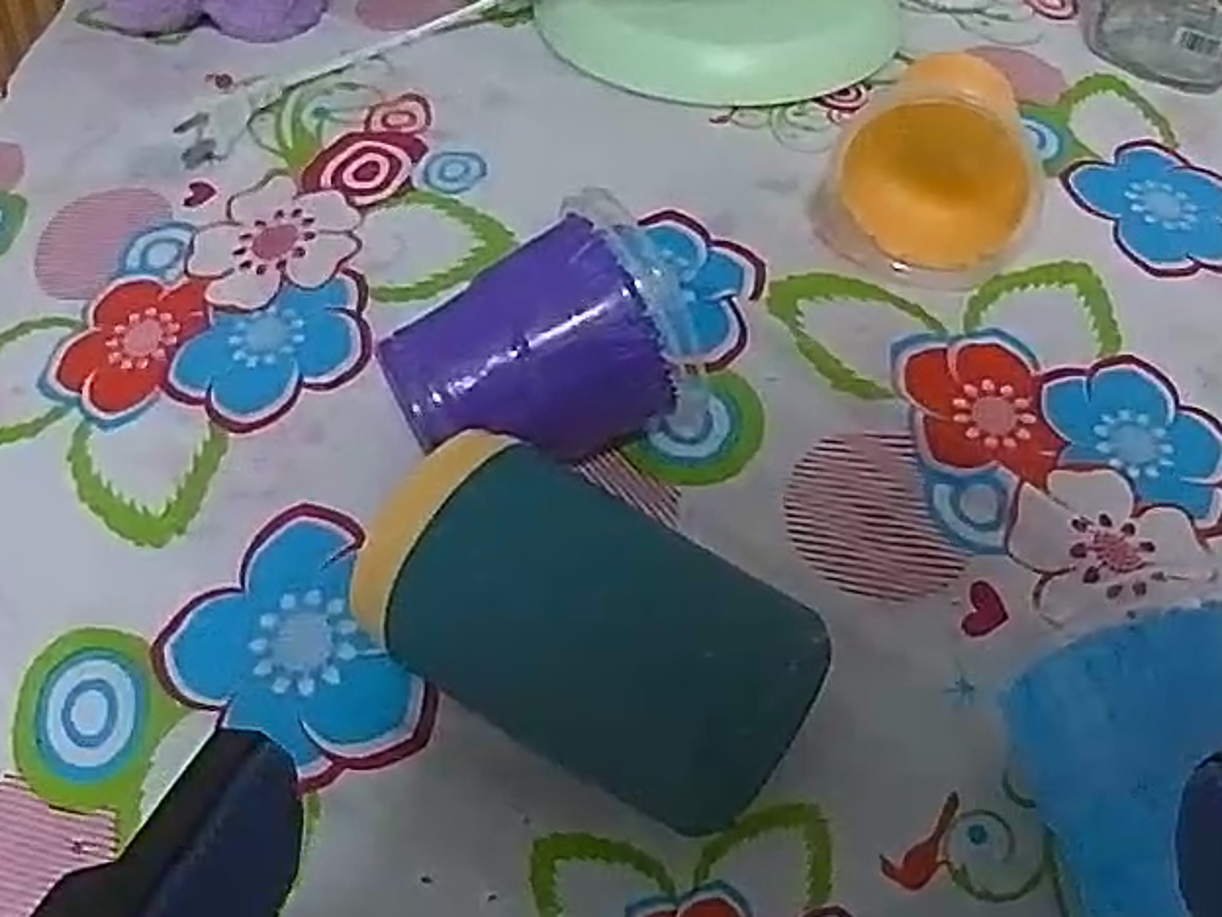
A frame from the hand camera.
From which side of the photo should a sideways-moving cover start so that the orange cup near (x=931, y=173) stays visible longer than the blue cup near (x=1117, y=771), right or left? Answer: right
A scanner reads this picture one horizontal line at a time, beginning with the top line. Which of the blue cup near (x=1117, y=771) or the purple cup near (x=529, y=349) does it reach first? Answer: the purple cup
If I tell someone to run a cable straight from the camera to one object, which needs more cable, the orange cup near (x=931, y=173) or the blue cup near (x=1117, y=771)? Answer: the orange cup
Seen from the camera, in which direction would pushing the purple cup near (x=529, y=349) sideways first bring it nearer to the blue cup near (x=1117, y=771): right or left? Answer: right
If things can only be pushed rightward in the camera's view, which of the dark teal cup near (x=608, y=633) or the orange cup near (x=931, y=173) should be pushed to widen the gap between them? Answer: the orange cup
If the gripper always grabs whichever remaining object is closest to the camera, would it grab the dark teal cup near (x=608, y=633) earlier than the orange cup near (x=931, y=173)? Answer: yes
